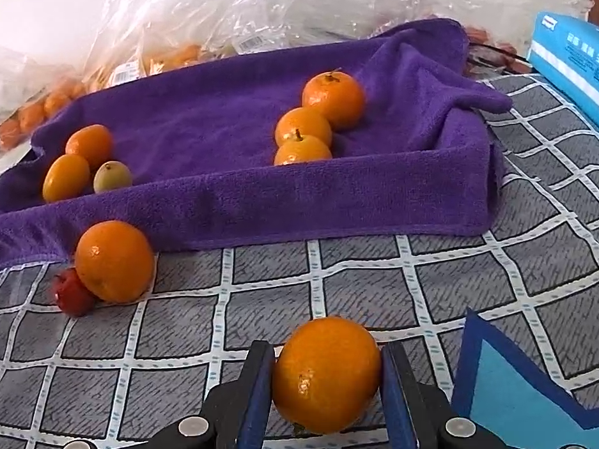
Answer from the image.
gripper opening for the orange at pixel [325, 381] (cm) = 2.8
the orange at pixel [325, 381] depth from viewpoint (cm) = 9.8
